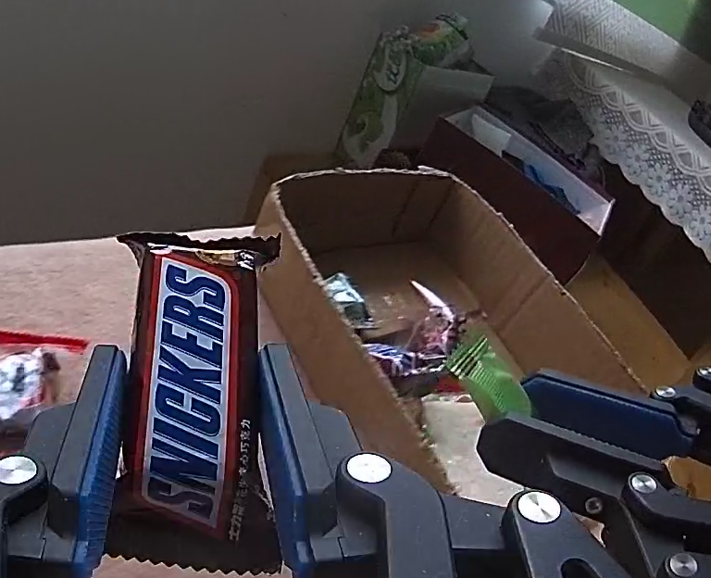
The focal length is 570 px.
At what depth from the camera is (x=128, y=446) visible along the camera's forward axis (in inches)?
3.92

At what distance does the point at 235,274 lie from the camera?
12.3 cm

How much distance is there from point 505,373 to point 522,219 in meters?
0.712

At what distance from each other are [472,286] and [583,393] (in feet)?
0.837

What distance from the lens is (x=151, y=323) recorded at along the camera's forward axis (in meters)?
0.112

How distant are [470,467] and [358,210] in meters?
0.191

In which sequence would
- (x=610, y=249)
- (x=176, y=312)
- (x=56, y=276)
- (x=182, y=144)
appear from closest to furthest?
(x=176, y=312), (x=56, y=276), (x=182, y=144), (x=610, y=249)

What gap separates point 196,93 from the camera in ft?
2.509

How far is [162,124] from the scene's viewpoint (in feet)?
2.517

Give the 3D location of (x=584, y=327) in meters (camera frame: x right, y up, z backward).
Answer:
(0.151, -0.028, -0.351)

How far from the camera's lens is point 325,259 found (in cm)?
38.6

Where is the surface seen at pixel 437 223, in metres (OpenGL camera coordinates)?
(0.064, 0.048, -0.434)

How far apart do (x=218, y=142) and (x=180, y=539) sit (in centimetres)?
82.3

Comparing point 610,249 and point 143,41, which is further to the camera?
point 610,249

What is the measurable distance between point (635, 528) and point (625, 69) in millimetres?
1556

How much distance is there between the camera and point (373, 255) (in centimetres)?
40.9

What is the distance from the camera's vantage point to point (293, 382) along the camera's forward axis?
10.9cm

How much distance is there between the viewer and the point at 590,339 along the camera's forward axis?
1.143ft

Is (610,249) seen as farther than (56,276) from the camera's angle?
Yes

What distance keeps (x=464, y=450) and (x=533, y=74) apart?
1.144 metres

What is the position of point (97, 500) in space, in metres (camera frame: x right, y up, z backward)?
(-0.037, -0.034, -0.077)

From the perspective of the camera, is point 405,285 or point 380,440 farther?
point 405,285

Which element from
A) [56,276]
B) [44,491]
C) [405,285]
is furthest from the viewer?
[405,285]
